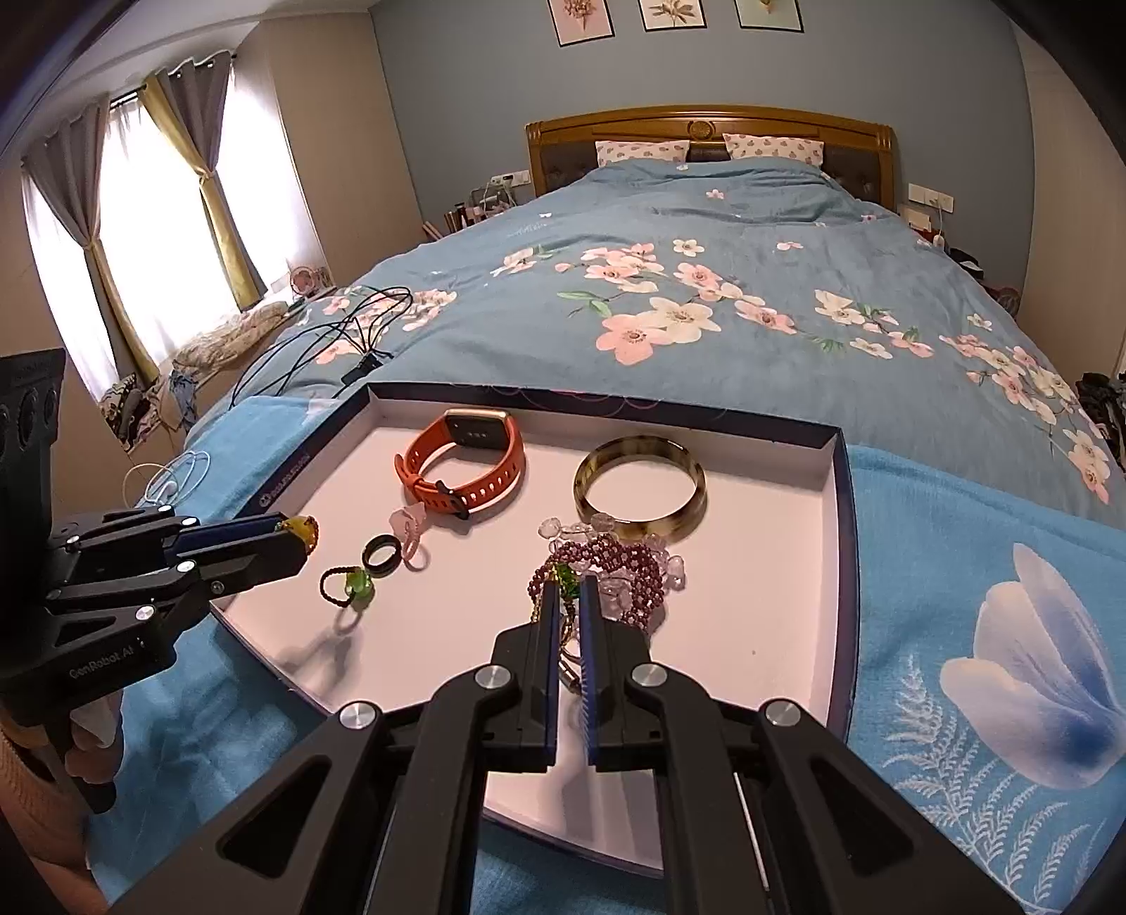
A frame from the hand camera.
<question>Judging by the image, how wide do you think the orange watch at pixel (490, 430) is in centimeters? Digits only.</question>
<answer>6.4</answer>
<question>The orange watch at pixel (490, 430) or the tray at pixel (760, 623), which one's closer?</question>
<answer>tray</answer>
